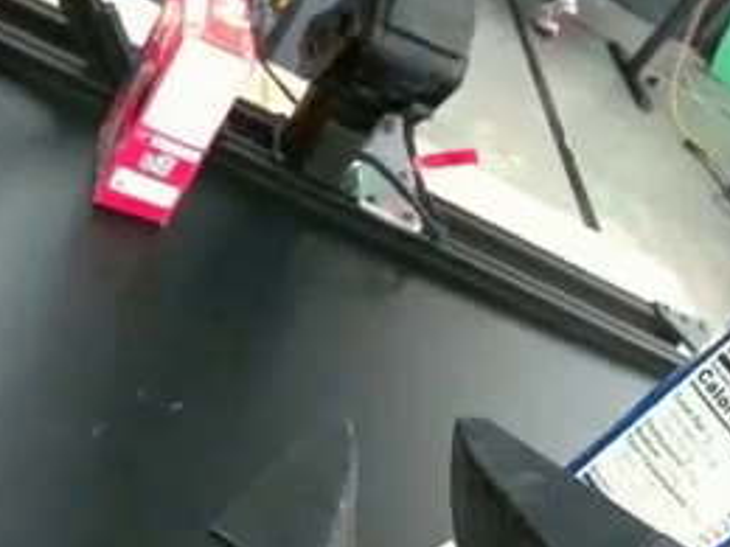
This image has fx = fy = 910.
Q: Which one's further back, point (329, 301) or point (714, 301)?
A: point (714, 301)
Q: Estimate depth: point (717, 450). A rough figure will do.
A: 9 inches
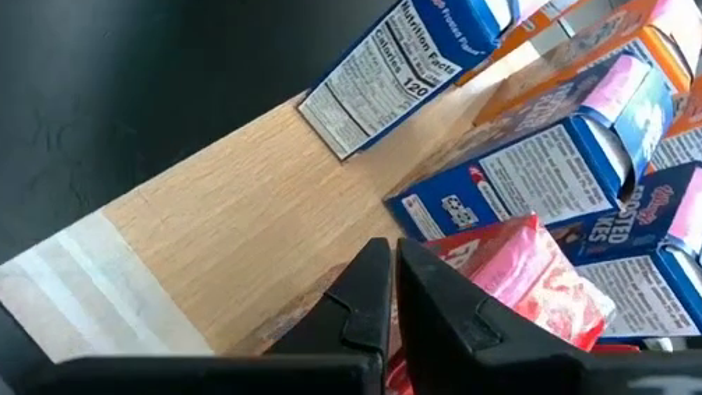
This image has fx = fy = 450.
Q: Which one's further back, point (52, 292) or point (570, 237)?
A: point (570, 237)
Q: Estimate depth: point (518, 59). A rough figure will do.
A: 15 inches
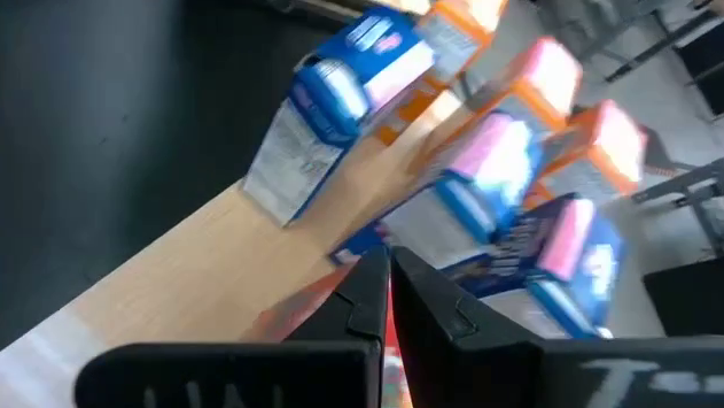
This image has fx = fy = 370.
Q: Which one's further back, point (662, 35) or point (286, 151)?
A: point (662, 35)
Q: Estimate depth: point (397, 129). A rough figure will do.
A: 12 inches
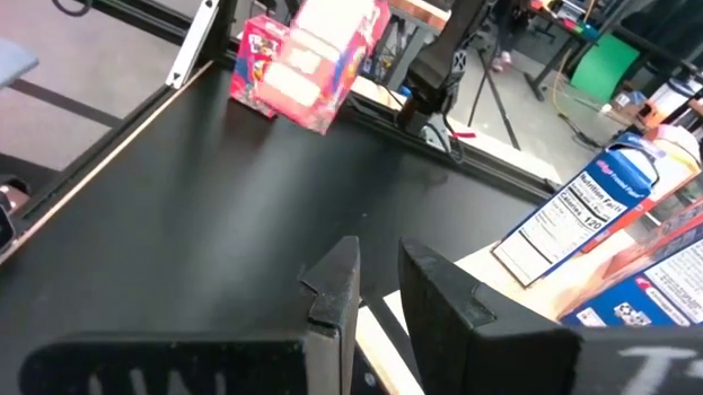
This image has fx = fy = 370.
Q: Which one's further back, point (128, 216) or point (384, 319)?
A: point (128, 216)
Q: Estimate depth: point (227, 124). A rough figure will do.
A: 20 inches
